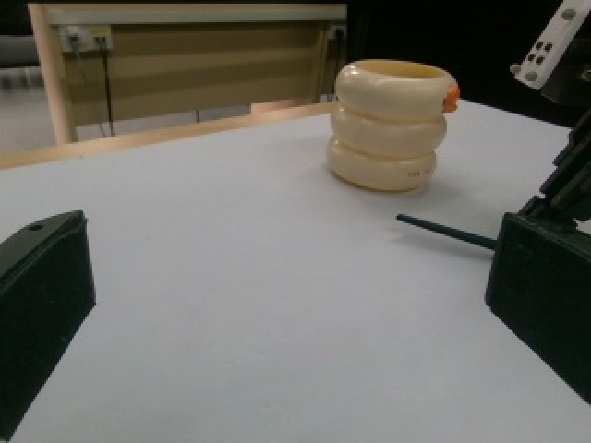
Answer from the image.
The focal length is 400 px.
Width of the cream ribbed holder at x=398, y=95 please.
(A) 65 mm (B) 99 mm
B
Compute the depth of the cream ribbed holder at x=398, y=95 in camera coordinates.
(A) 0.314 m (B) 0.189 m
A
